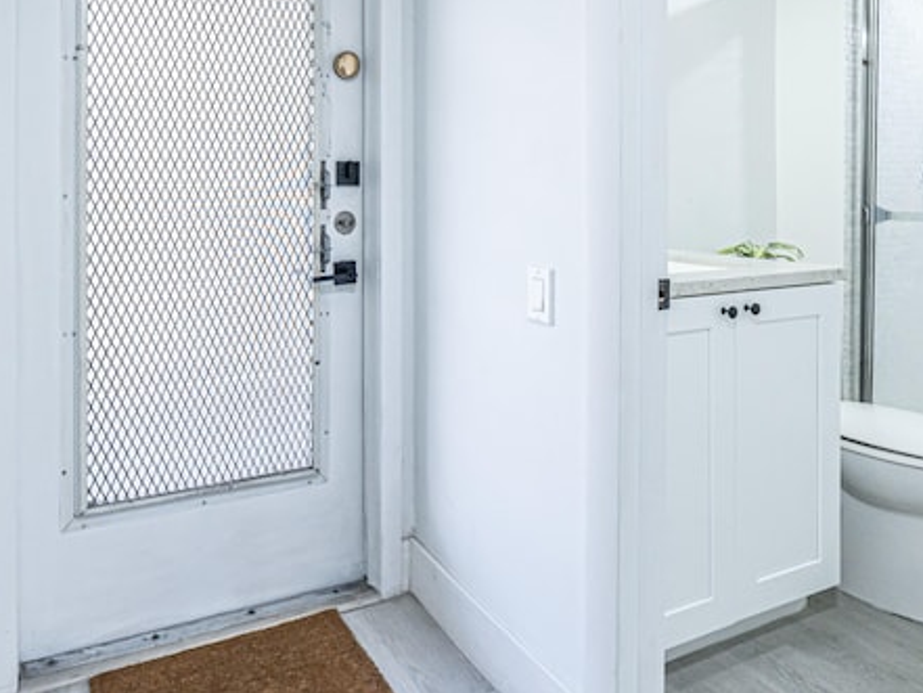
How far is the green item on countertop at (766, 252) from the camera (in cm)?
260.9
